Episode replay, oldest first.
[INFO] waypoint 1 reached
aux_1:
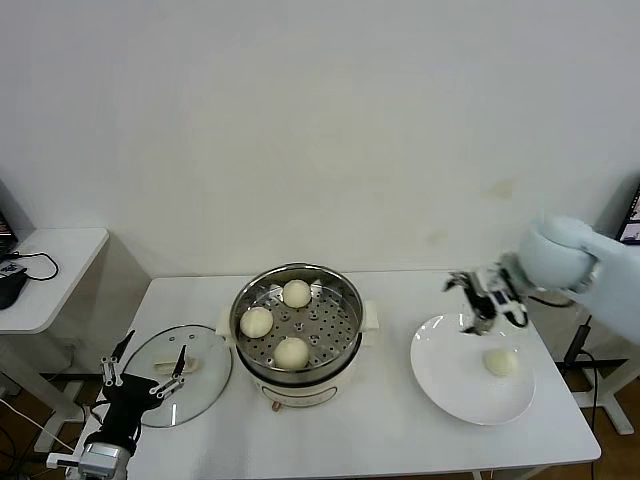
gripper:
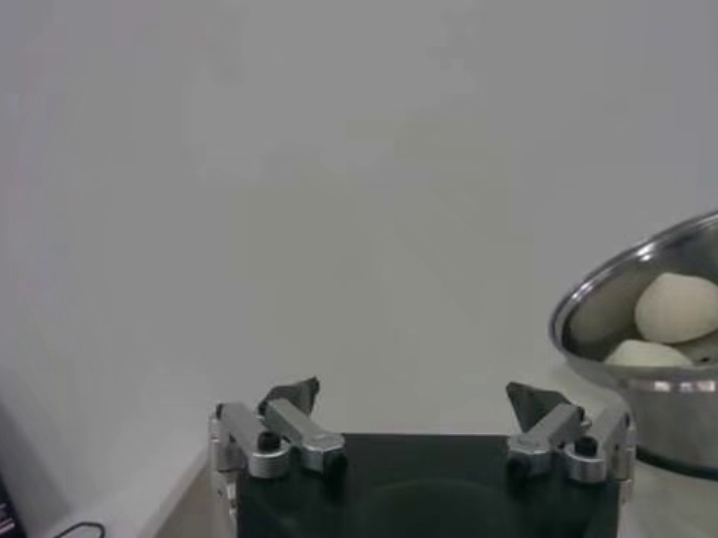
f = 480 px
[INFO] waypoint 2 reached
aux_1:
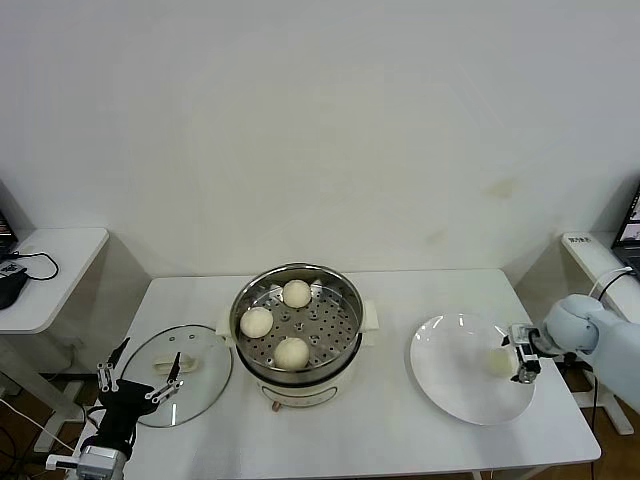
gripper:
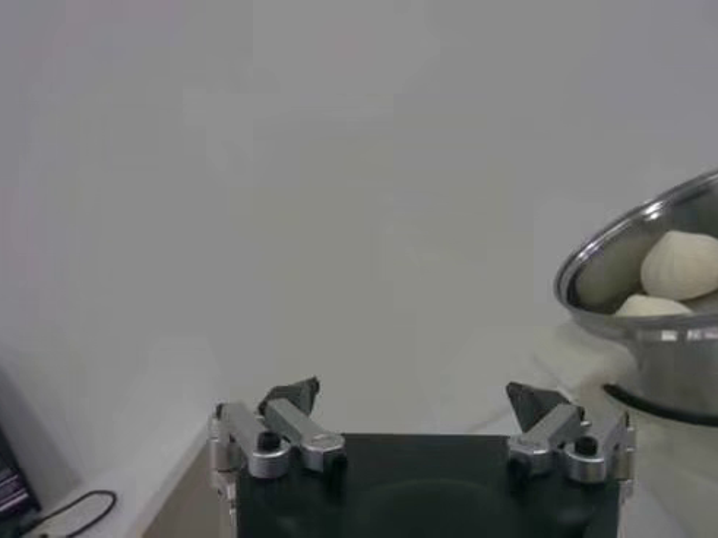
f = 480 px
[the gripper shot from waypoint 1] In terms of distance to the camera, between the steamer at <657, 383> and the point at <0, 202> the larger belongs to the point at <0, 202>.
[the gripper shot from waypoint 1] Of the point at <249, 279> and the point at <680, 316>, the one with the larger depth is the point at <249, 279>.
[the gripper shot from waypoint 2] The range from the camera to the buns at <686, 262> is 39.9 cm.
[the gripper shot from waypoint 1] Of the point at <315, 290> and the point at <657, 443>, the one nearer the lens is the point at <657, 443>.
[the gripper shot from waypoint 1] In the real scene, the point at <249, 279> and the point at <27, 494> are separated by 43.6 cm, point to point.
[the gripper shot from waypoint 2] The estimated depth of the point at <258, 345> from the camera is 67.6 cm.
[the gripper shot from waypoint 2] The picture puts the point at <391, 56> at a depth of 61.2 cm.
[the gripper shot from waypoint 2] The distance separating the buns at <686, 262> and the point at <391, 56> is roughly 42.0 cm.
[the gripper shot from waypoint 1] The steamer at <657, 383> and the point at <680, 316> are 17.8 cm apart.
